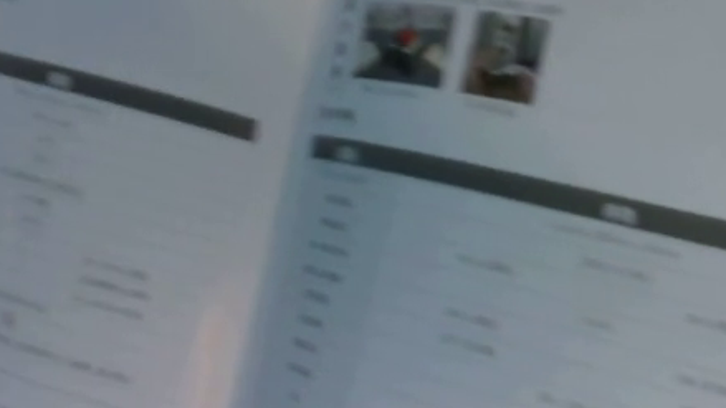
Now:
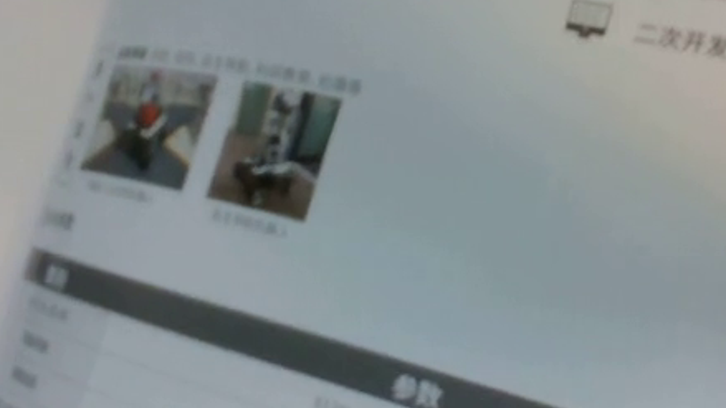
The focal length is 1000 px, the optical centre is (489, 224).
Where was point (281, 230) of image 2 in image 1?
[517, 112]
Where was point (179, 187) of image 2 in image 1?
[437, 86]
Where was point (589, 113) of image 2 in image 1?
[721, 19]
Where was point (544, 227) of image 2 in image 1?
[696, 96]
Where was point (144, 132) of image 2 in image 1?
[405, 49]
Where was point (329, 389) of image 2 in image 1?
[560, 211]
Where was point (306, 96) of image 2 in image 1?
[525, 19]
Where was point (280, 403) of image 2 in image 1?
[527, 224]
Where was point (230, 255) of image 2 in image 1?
[480, 132]
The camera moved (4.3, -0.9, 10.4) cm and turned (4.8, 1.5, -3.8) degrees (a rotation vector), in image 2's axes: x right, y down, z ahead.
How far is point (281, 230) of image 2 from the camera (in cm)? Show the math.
In image 1: (517, 112)
Lens distortion: small
With the camera's turn undone = (517, 112) rotated by (-4.8, -1.5, 3.8) degrees = (495, 197)
Disparity in x = 495 - 281 = 214 px
Pixels from centre = 495 - 489 = 6 px
Depth = (focal length * move right - pixels from centre * move ahead) / disparity = (1000 * 4.3 - 6 * 10.4) / 214 = (4300 - 62.4) / 214 = 4237.6 / 214 = 19.8 cm
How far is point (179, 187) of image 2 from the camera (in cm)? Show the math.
In image 1: (437, 86)
Lens distortion: small
With the camera's turn undone = (437, 86) rotated by (-4.8, -1.5, 3.8) degrees = (418, 166)
Disparity in x = 418 - 179 = 239 px
Pixels from centre = 418 - 489 = -71 px
Depth = (focal length * move right - pixels from centre * move ahead) / disparity = (1000 * 4.3 - (-71) * 10.4) / 239 = (4300 - (-738.4)) / 239 = 5038.4 / 239 = 21.1 cm
